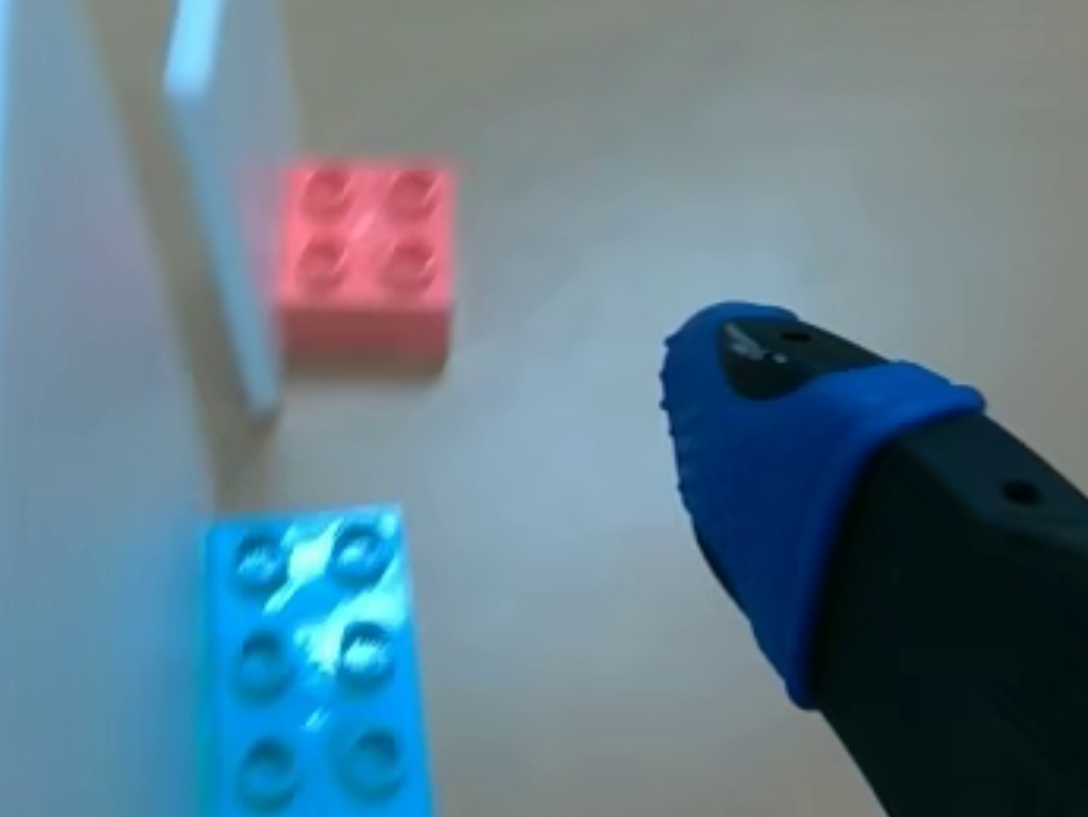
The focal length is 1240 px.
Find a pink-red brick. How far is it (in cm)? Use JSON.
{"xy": [367, 257], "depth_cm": 23.5}
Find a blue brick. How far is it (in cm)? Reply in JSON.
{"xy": [326, 730], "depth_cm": 18.7}
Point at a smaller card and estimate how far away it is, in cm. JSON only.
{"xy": [222, 86], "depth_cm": 17.0}
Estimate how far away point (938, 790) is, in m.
0.09
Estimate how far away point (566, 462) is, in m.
0.24
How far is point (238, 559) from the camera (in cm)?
19.8
